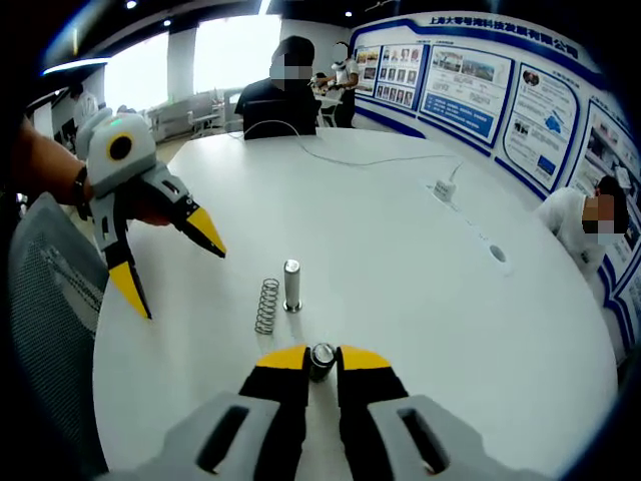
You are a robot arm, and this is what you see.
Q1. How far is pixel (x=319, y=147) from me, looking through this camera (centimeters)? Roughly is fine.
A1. 51 centimeters or so.

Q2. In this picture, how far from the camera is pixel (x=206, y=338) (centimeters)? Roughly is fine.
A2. 15 centimeters from the camera.

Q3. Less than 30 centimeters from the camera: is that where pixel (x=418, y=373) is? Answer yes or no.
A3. Yes

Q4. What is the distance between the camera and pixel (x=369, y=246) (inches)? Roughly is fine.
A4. Its depth is about 10 inches.

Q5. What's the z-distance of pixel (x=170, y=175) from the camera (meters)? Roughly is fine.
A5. Looks like 0.16 meters.

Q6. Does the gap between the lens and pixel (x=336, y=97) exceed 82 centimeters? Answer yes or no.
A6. Yes

